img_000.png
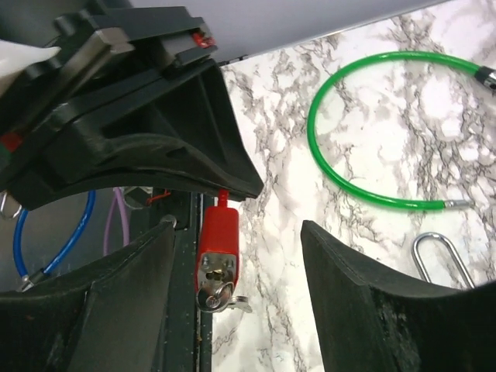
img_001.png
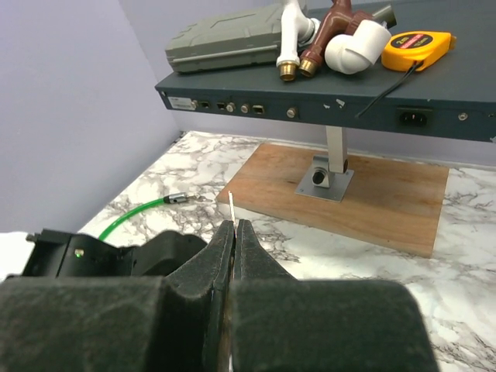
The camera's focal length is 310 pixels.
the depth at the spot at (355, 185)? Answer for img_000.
The spot at (355, 185) sits about 422 millimetres away.
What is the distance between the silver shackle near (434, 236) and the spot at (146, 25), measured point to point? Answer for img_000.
Estimated: 381 millimetres.
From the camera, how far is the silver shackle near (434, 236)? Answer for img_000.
Estimated at 360 millimetres.
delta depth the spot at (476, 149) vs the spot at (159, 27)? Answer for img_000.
My estimate is 286 millimetres.
